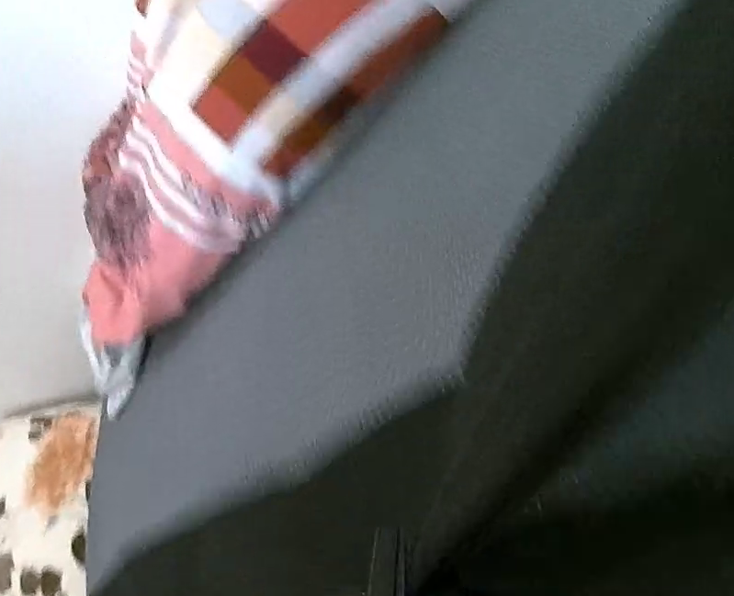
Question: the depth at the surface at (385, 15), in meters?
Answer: Approximately 0.338m

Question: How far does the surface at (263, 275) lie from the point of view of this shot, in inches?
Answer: Approximately 17.7in

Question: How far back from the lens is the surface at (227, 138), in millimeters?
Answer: Approximately 392mm

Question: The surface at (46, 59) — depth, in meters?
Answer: Approximately 0.494m

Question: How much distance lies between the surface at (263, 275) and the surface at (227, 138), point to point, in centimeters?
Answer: Approximately 11.5cm

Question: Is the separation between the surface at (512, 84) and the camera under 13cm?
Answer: No

